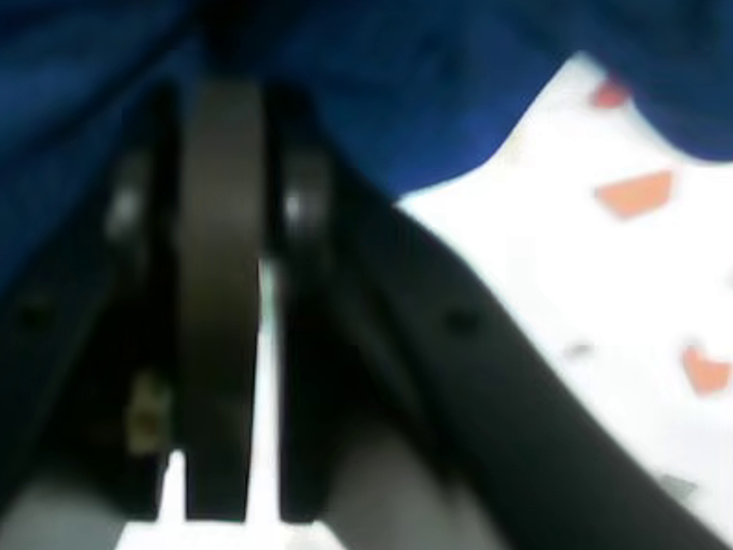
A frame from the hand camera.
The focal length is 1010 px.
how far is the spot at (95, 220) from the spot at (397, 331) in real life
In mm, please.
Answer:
31 millimetres
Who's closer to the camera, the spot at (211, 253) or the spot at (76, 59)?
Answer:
the spot at (211, 253)
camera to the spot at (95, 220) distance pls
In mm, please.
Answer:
94 millimetres
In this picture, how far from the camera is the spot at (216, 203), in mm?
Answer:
92 millimetres
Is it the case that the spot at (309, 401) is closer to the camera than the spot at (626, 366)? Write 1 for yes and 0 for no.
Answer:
1
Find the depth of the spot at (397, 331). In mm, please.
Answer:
83 millimetres
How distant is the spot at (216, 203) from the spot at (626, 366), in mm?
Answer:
106 millimetres
